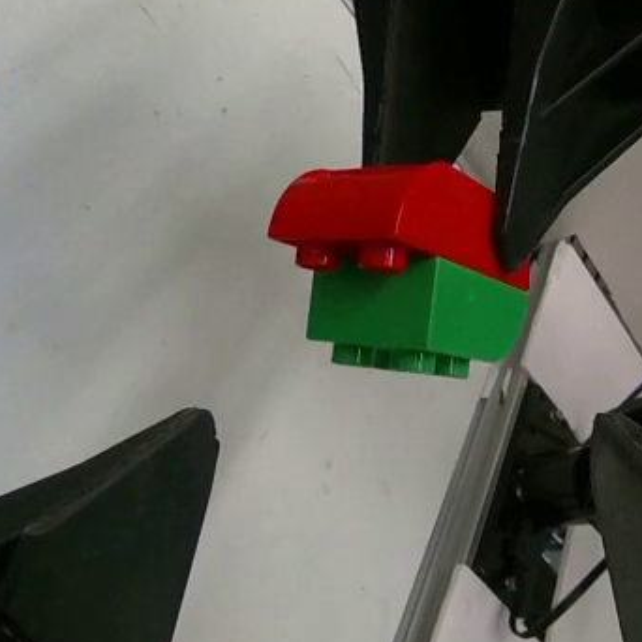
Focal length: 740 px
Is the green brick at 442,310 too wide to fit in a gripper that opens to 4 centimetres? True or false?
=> false
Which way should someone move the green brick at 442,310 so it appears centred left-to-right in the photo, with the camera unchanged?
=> left
